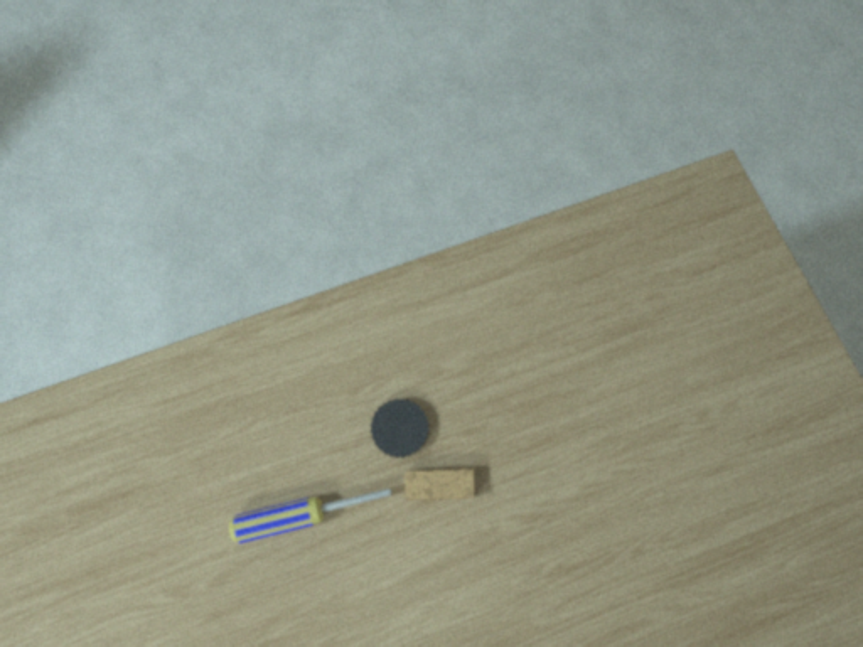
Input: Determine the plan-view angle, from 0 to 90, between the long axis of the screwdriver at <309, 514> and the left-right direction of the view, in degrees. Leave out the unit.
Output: 13
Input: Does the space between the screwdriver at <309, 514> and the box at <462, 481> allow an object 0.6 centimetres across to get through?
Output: yes
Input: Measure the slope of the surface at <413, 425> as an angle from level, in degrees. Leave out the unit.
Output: 0
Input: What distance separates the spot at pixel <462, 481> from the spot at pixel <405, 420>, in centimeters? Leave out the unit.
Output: 7.5
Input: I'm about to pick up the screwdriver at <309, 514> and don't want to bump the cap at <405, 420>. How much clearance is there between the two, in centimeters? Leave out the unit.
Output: 2.8
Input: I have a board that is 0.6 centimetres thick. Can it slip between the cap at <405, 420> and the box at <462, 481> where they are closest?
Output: yes
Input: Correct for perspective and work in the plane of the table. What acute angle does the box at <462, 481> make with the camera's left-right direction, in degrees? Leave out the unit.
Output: 2
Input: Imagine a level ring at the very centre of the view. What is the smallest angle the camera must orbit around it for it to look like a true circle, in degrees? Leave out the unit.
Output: 17
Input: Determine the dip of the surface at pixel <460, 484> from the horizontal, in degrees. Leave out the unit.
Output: 0
